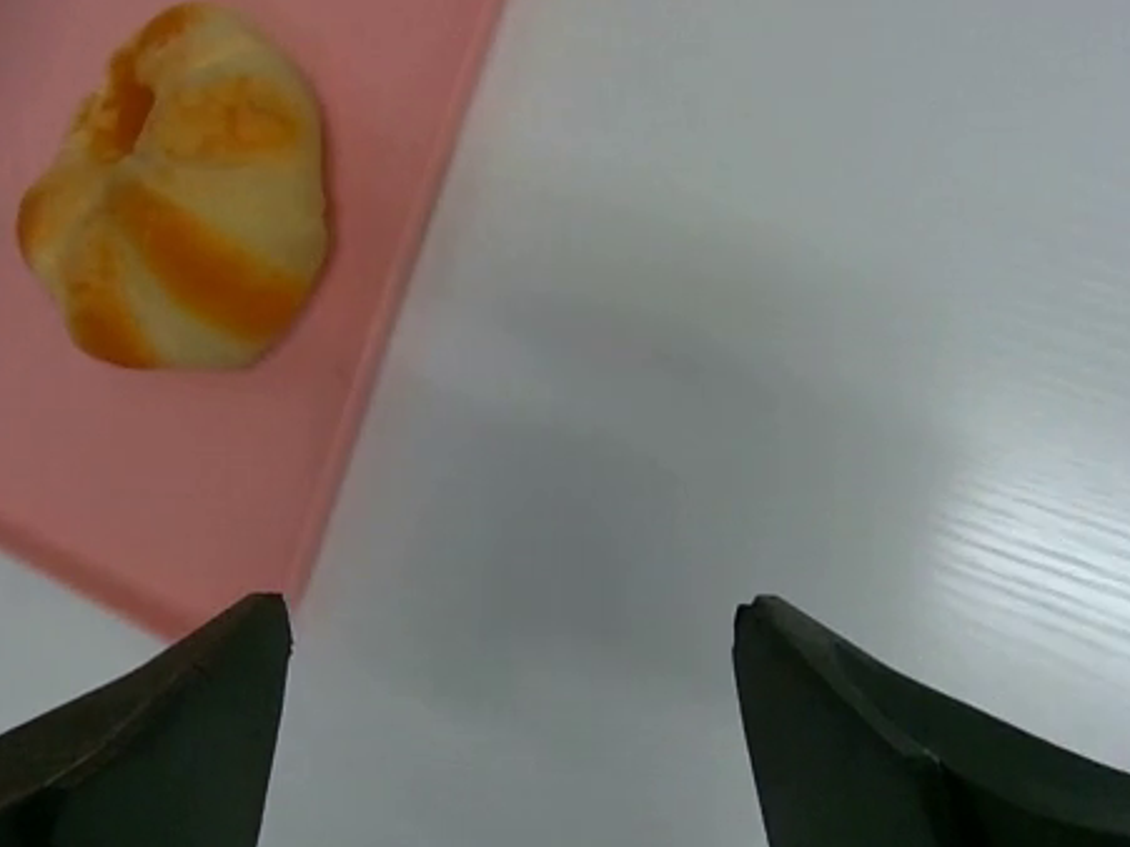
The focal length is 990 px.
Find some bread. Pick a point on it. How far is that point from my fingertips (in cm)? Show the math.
Where the fingertips would meet: at (510, 614), depth ~ 14.9 cm
Bread: at (174, 221), depth ~ 26.5 cm
Ahead = object depth - fingertip depth = 26.5 - 14.9 = 11.6 cm
Right of the fingertips ~ -9.3 cm
Down from the fingertips ~ -8.9 cm
Straight-line distance = sqrt(ahead**2 + right**2 + down**2) = sqrt(11.6**2 + (-9.3)**2 + (-8.9)**2) = 17.3 cm
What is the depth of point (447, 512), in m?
0.294
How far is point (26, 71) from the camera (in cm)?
33.9
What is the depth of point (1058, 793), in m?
0.075
